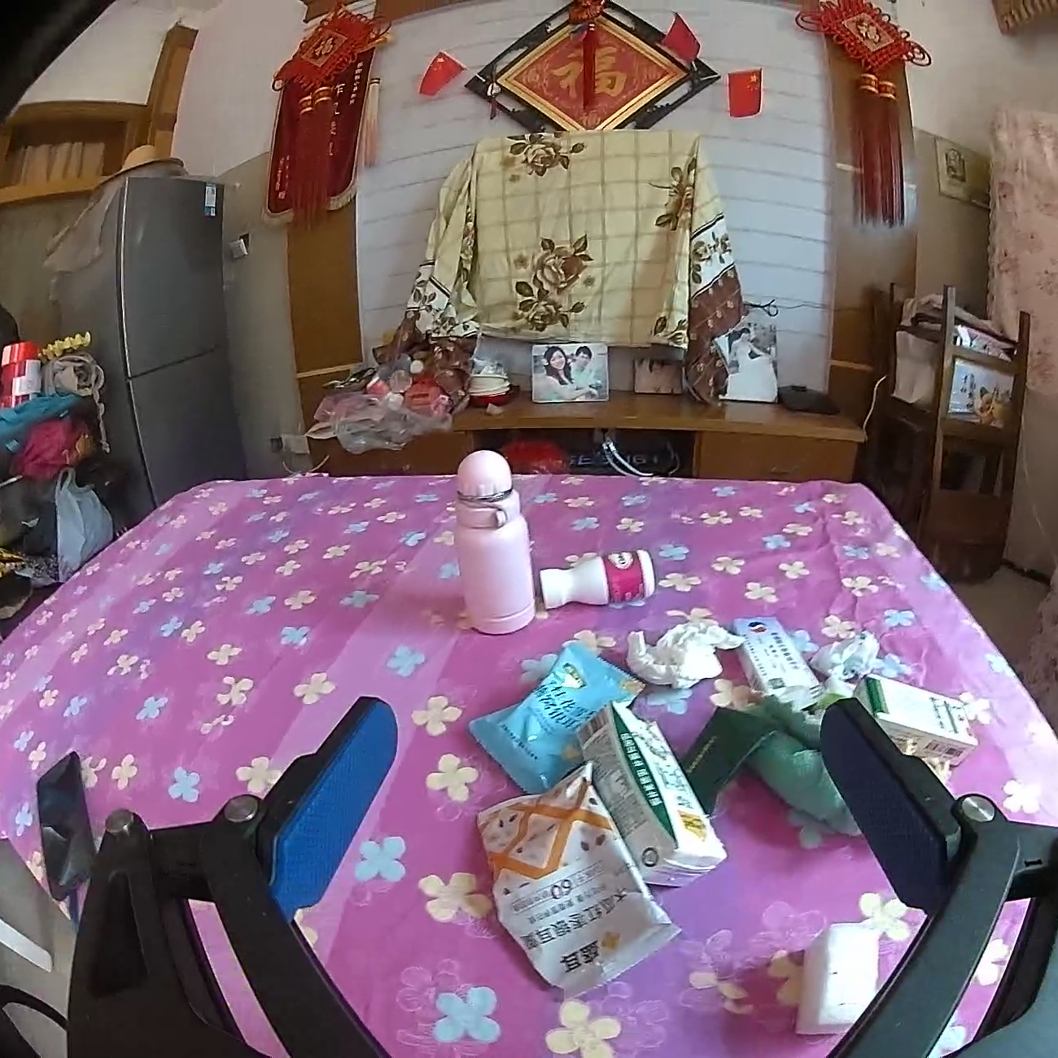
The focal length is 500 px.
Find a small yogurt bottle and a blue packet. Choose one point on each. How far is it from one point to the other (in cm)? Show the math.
Small yogurt bottle: at (603, 579), depth ≈ 48.3 cm
Blue packet: at (554, 713), depth ≈ 34.7 cm
Gap across the image ≈ 9.8 cm
Depth gap = 48.3 - 34.7 = 13.6 cm
Total distance = sqrt(gap across the image^2 + depth gap^2) = sqrt(9.8^2 + 13.6^2) = 16.8 cm
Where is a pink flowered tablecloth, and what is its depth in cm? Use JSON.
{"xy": [200, 587], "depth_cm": 52.4}
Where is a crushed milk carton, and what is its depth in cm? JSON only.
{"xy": [652, 794], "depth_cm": 25.0}
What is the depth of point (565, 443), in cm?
158.4
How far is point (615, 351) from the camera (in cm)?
162.7
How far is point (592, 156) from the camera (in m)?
1.200
